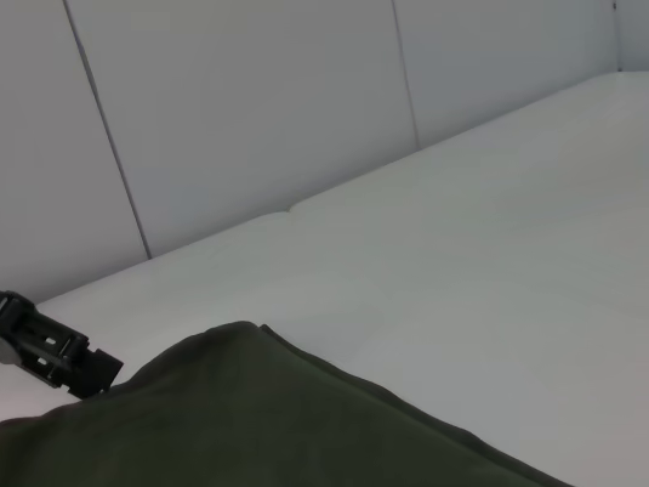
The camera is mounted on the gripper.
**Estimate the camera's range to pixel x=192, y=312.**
62.4 cm

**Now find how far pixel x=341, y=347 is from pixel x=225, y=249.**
28.6 cm

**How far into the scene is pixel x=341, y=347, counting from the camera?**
50.5 cm

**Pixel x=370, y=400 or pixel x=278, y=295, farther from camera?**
pixel x=278, y=295

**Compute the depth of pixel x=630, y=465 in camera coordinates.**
33.8 cm

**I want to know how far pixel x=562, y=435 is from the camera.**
36.7 cm

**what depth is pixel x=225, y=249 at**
75.9 cm

